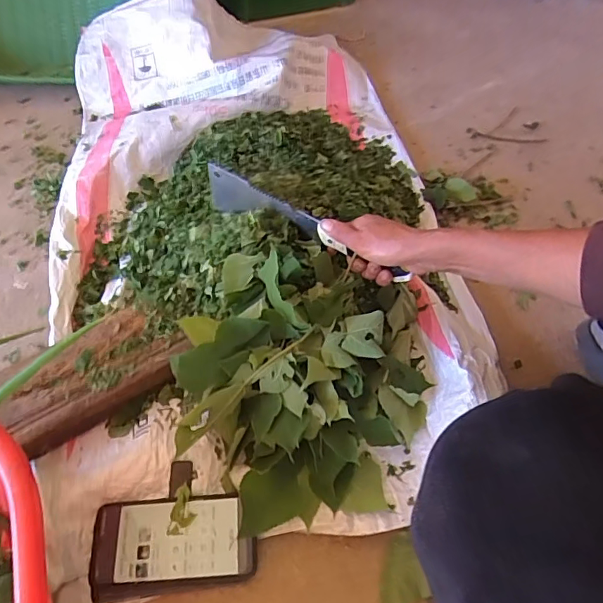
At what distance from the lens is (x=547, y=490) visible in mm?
181

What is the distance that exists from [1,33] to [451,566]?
4.072ft

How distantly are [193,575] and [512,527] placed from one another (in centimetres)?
40.4

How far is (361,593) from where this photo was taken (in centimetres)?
50.6

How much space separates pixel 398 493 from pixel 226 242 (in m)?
0.352

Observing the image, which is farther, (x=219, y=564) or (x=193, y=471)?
(x=193, y=471)

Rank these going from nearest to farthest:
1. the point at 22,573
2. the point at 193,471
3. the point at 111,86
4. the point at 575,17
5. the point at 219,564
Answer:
the point at 22,573 → the point at 219,564 → the point at 193,471 → the point at 111,86 → the point at 575,17

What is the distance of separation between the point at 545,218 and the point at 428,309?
0.287m

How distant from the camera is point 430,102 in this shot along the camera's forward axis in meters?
0.911

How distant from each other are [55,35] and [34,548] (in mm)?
1058

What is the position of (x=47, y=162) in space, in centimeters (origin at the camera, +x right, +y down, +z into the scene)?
(-45.4, -24.8, 82.8)

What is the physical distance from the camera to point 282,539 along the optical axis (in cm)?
52.0

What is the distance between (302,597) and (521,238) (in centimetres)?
41.4

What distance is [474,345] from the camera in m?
0.597

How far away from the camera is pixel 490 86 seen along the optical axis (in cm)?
93.2

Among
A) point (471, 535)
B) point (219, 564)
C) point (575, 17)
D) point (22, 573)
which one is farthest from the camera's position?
point (575, 17)

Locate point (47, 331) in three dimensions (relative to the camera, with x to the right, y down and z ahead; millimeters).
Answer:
(-340, 39, 634)

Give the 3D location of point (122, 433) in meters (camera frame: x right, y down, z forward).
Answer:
(-0.213, 0.156, 0.575)

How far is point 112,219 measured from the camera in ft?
2.458

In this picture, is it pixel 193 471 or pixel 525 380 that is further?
pixel 525 380

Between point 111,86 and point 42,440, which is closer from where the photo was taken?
point 42,440

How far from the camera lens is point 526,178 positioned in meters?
0.806

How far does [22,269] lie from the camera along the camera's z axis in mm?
698
